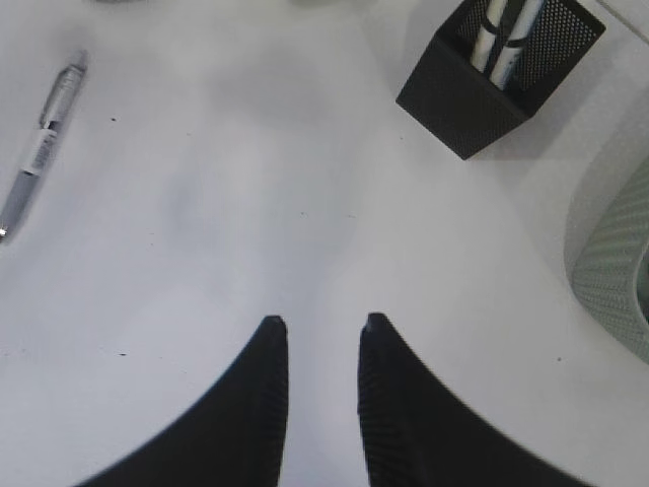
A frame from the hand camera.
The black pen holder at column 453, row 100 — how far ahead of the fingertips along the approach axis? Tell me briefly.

214 mm in the pointing direction.

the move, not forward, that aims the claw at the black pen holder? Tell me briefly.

87 mm right and 14 mm up in the gripper's frame.

